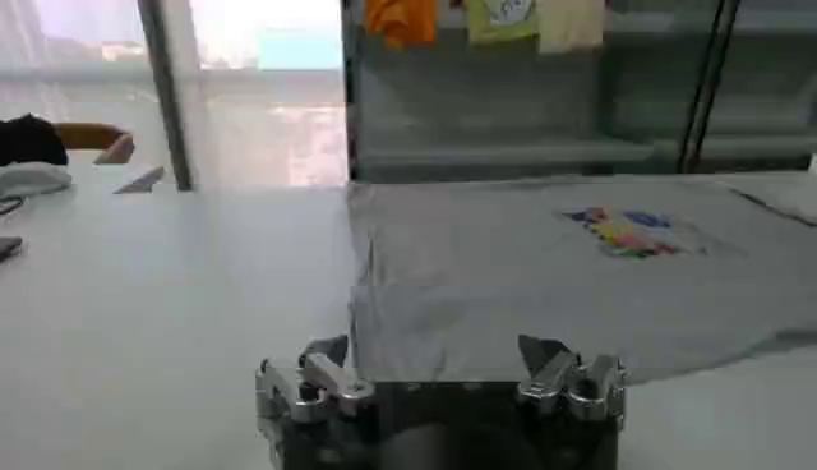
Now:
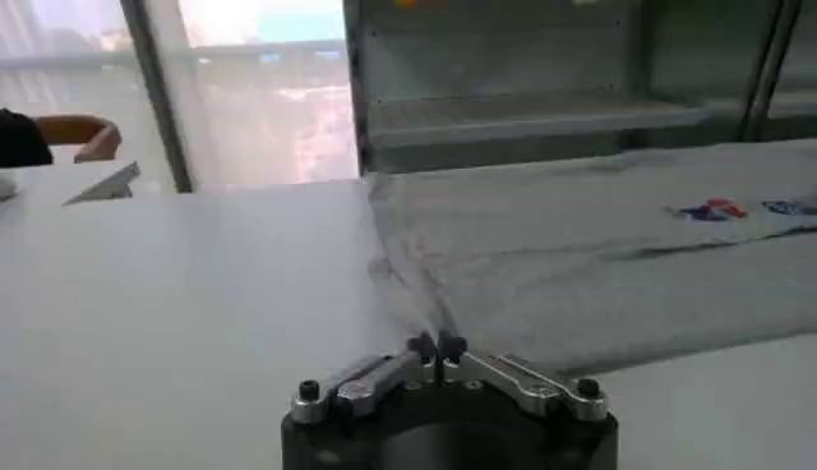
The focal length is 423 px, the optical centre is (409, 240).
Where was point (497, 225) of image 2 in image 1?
[442, 221]
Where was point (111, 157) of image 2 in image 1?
[125, 162]
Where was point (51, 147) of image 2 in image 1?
[68, 151]
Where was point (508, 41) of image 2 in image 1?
[487, 80]
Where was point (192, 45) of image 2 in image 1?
[203, 66]
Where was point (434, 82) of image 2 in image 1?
[420, 112]
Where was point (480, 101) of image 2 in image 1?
[460, 131]
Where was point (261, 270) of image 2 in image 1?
[270, 240]
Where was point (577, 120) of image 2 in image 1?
[540, 152]
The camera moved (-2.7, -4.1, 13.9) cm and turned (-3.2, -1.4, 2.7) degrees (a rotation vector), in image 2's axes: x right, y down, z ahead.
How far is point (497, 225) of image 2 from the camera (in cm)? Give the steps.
Match in image 1: (442, 221)
Lens distortion: small
With the camera's turn undone = (442, 221) rotated by (3.2, 1.4, -2.7) degrees = (451, 195)
Parallax in x = 451 − 497 = -46 px
Pixels from centre = 451 − 409 = 42 px
Depth = (focal length × move right − pixels from centre × move ahead) / parallax = (423 × (-2.7) − 42 × 13.9) / (-46) = (-1142.1 − 583.8) / (-46) = -1725.9 / (-46) = 37.5 cm
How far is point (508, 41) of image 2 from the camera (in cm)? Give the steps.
Match in image 1: (487, 80)
Lens distortion: small
With the camera's turn undone = (487, 80) rotated by (3.2, 1.4, -2.7) degrees = (491, 48)
Parallax in x = 491 − 508 = -17 px
Pixels from centre = 491 − 409 = 82 px
Depth = (focal length × move right − pixels from centre × move ahead) / parallax = (423 × (-2.7) − 82 × 13.9) / (-17) = (-1142.1 − 1139.8) / (-17) = -2281.9 / (-17) = 134.2 cm
